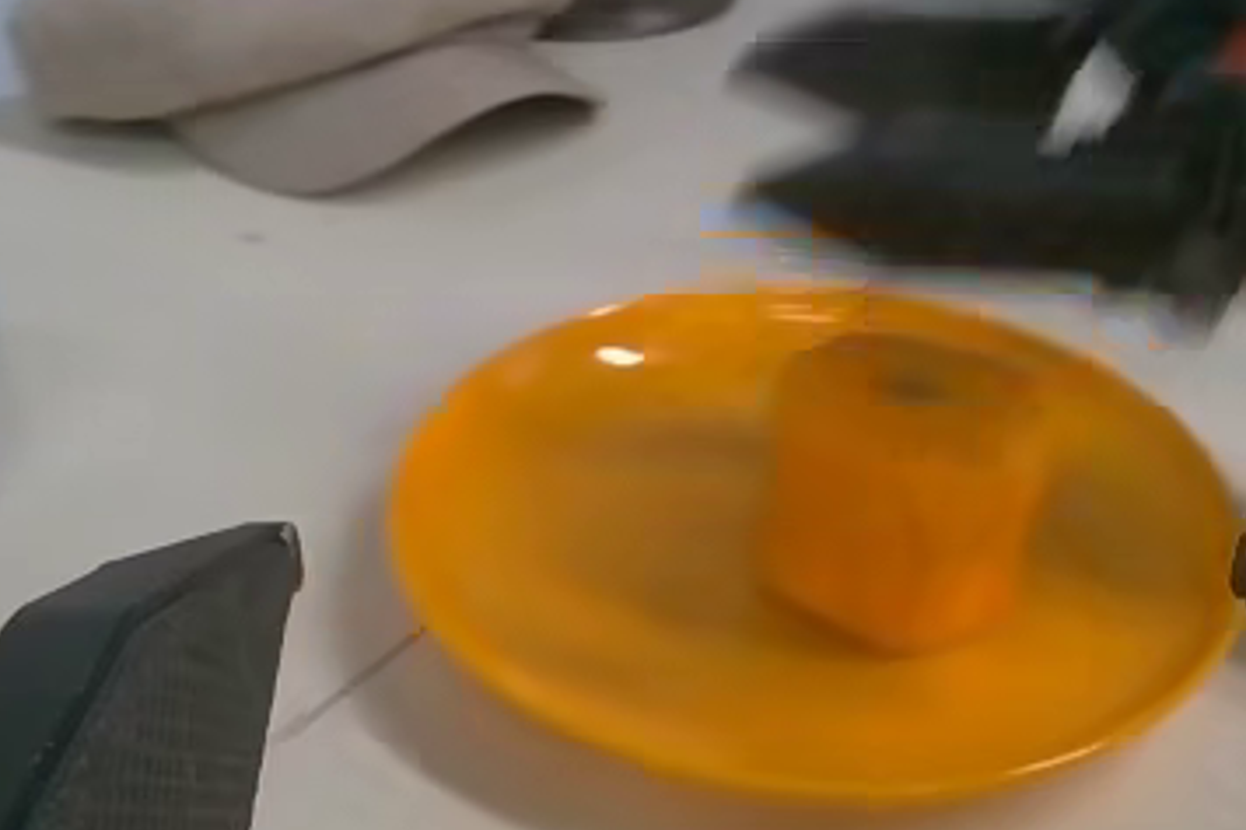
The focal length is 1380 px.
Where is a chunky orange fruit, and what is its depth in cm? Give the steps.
Location: (908, 488)
Edge pixels: (892, 653), (929, 337)
Size in pixels = sqrt((929 - 892)^2 + (653 - 337)^2) = 318 px
Actual size ≈ 6.9 cm
Depth = focal length * actual size / size in pixels = 1380 * 6.9 / 318 = 29.9 cm
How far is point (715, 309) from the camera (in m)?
0.39
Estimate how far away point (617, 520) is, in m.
0.33
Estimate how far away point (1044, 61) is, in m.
0.28
